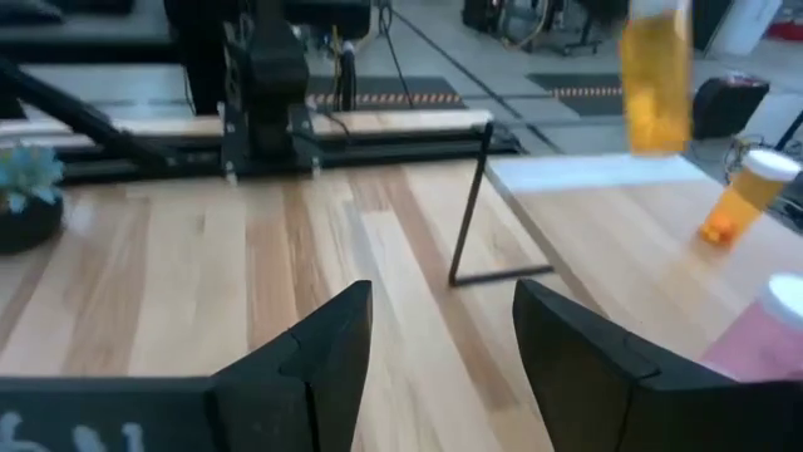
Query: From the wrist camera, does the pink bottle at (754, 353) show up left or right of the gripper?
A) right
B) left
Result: A
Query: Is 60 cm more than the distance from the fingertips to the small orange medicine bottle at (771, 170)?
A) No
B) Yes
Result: B
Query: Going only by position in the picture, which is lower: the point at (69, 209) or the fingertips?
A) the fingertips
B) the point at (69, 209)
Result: A
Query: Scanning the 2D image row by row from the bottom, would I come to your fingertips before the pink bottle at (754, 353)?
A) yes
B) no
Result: B
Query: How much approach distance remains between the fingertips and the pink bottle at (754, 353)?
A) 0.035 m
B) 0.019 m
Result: A
